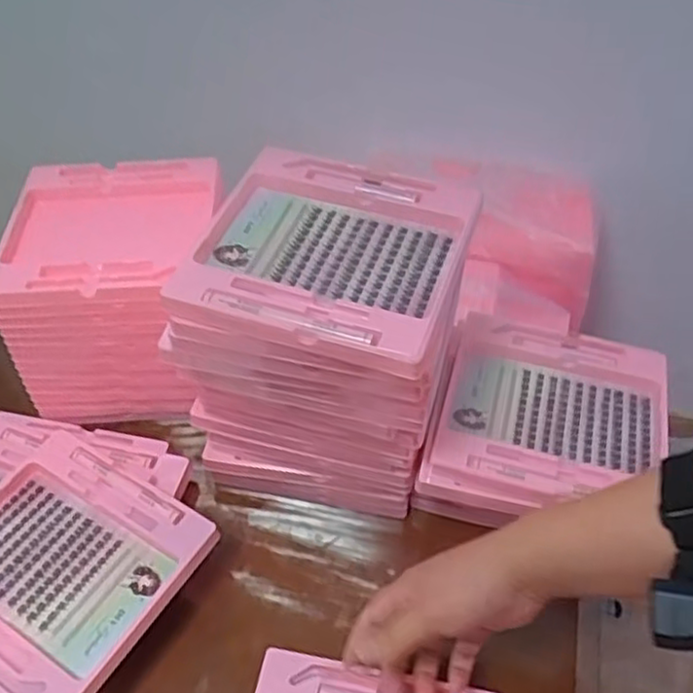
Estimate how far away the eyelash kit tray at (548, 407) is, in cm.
62.5
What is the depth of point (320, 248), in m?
0.519
